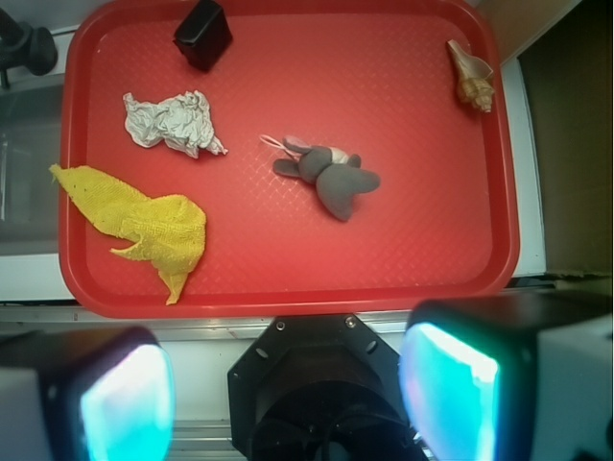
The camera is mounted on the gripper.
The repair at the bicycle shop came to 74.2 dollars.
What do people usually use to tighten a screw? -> A screwdriver
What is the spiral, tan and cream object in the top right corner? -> A seashell
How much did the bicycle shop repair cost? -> The repair cost 74.2 dollars.
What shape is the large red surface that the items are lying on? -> It is a rectangle with rounded corners.
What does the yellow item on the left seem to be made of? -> It seems to be made of soft fabric.
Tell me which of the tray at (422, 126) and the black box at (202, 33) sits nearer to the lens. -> Closer: the black box
